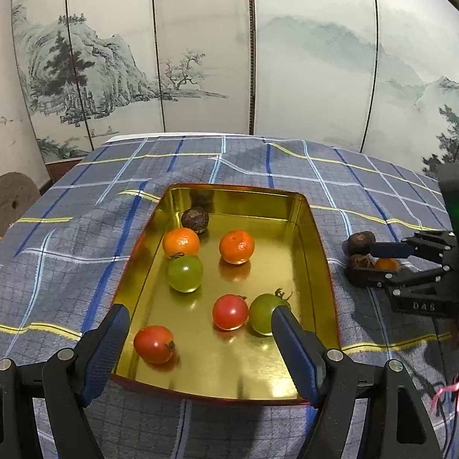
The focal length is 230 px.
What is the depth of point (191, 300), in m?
0.225
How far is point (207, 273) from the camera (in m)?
0.248
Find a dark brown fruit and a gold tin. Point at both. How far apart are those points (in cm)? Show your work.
Dark brown fruit: pixel (195, 219), depth: about 27.8 cm
Gold tin: pixel (239, 365), depth: about 17.5 cm
Gap in the image plane: about 13.9 cm
Depth gap = 27.8 - 17.5 = 10.3 cm
Straight-line distance = sqrt(gap in the image plane^2 + depth gap^2) = sqrt(13.9^2 + 10.3^2) = 17.3 cm
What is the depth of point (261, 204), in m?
0.289
